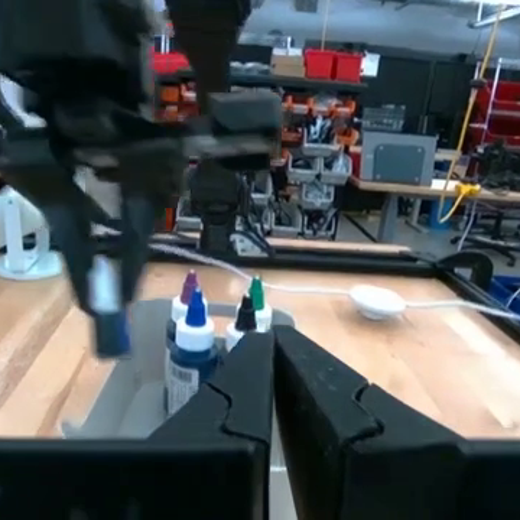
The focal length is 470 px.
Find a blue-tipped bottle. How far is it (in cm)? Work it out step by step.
Location: (189, 367)
Edge pixels: (171, 349), (215, 357)
Apparent size = √((215 - 171)² + (357 - 349)²) = 45 px
Real size ≈ 3.2 cm
Distance = focal length · real size / apparent size = 470 · 3.2 / 45 = 33.4 cm
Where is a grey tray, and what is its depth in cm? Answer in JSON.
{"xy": [126, 416], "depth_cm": 37.2}
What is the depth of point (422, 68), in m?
3.584
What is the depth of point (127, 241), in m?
0.223
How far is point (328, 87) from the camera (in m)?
2.051
